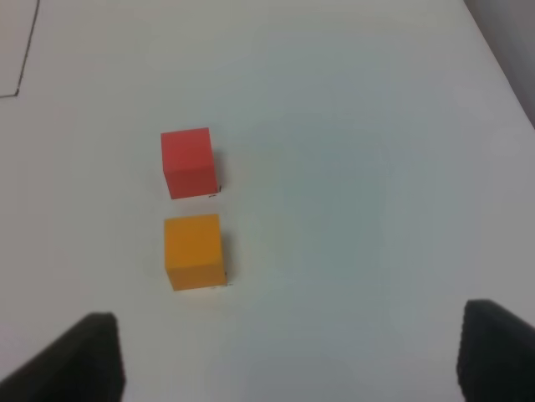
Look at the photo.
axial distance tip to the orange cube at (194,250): 216 mm
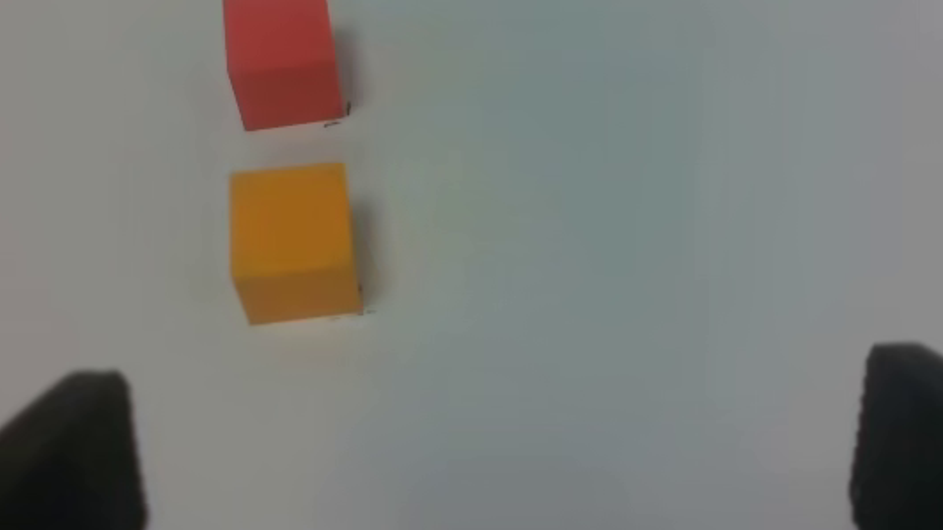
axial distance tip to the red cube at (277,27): 290 mm
